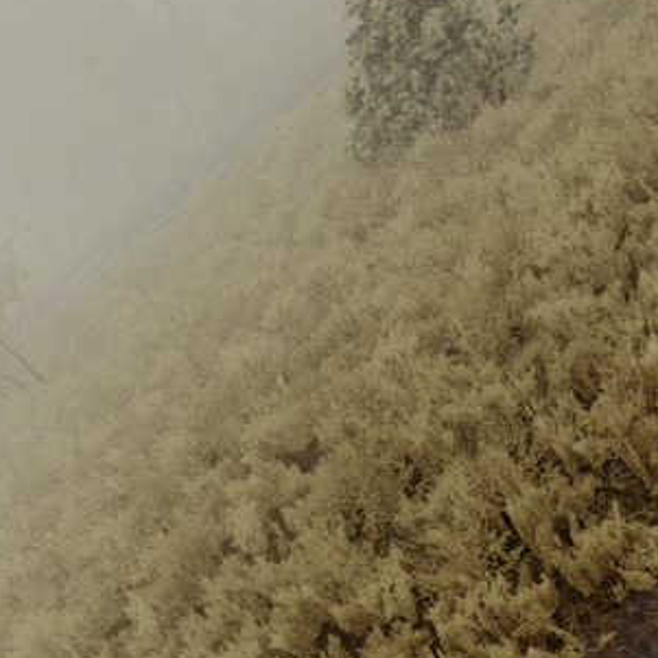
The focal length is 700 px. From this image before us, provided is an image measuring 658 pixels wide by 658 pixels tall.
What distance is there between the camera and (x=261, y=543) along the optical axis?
18.6 ft

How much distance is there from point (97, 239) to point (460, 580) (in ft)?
76.8

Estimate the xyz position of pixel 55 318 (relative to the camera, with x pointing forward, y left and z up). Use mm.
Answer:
(16607, 6610, 223)

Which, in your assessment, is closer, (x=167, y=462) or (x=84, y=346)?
(x=167, y=462)

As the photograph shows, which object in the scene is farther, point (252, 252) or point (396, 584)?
point (252, 252)

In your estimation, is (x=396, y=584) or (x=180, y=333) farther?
(x=180, y=333)

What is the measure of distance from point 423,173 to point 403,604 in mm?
6403

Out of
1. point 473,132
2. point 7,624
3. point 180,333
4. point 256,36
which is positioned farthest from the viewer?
point 256,36

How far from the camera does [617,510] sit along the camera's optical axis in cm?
383

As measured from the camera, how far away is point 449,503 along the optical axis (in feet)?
14.6

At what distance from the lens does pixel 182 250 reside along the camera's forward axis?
1400cm

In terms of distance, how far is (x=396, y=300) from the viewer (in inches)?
276

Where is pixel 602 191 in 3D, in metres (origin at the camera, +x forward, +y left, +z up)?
(6.78, -2.36, 1.13)

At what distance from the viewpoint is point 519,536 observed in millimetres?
4389

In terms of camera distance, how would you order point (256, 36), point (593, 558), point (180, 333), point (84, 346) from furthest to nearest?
1. point (256, 36)
2. point (84, 346)
3. point (180, 333)
4. point (593, 558)

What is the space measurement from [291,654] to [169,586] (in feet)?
3.75

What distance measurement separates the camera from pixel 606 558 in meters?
3.77

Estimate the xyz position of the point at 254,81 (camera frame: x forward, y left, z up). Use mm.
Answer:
(30979, 3233, 9831)

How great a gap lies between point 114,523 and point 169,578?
155 cm

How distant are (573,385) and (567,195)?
9.47ft
